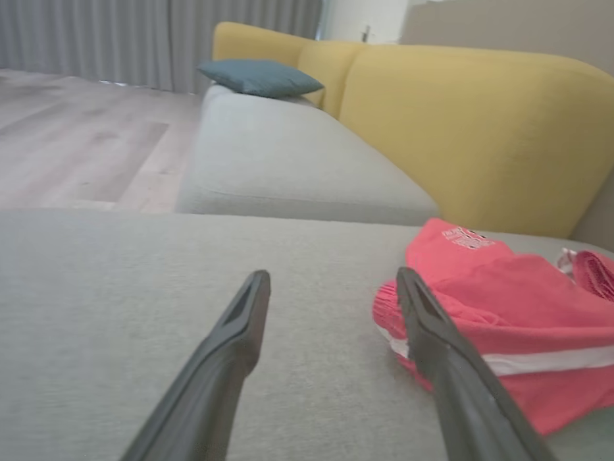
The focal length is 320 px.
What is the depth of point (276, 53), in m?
2.48
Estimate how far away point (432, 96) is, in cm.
87.1
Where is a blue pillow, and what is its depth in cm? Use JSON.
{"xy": [258, 78], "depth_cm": 150.4}
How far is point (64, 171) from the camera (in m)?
1.24
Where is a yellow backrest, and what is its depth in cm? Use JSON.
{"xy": [482, 131], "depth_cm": 69.1}
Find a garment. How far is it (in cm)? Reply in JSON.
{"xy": [535, 310], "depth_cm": 26.0}
